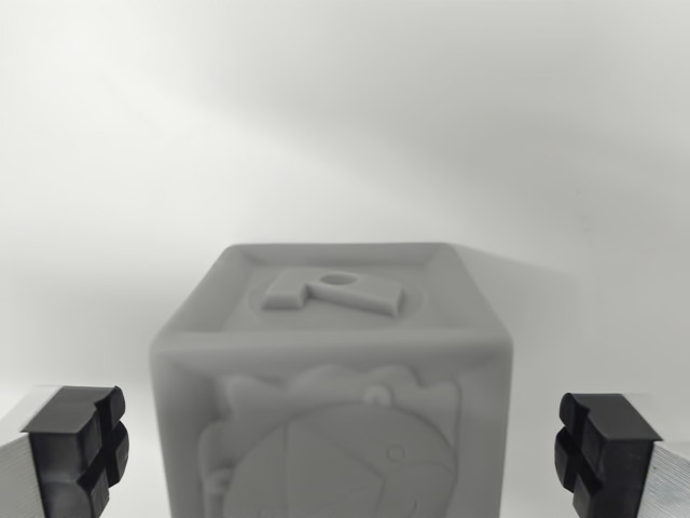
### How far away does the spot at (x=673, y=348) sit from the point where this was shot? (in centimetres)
13.9 cm

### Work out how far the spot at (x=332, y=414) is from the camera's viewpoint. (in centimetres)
8.7 cm

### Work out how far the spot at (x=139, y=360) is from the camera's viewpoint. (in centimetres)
14.2 cm

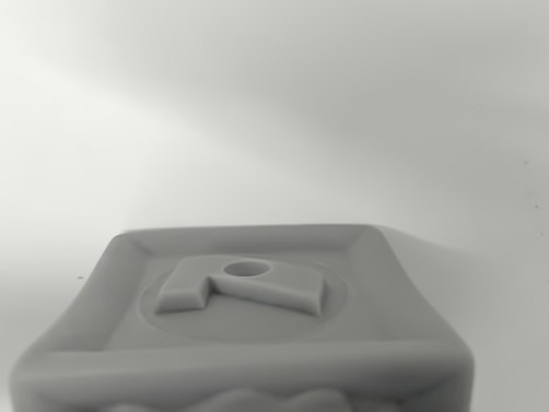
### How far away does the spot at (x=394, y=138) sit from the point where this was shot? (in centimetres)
11.2 cm

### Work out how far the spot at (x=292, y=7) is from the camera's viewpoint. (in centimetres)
10.6 cm

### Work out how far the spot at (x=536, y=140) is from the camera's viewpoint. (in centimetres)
11.3 cm

